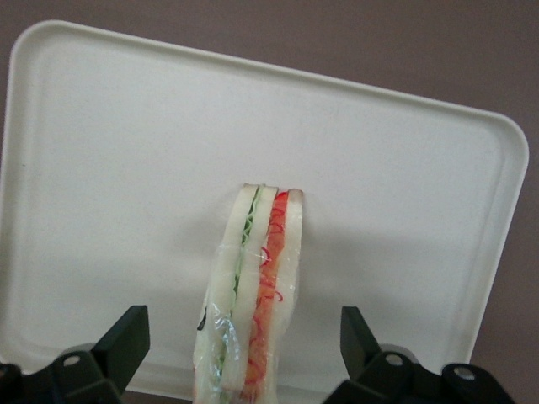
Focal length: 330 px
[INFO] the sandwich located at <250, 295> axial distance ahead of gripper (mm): 25
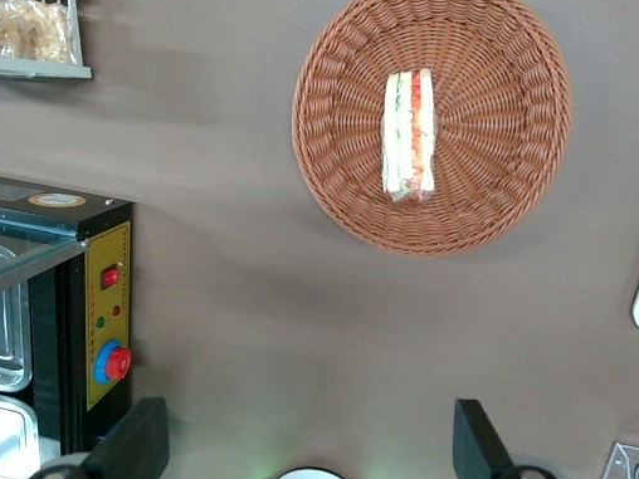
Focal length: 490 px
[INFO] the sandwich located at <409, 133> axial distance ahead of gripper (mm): 352
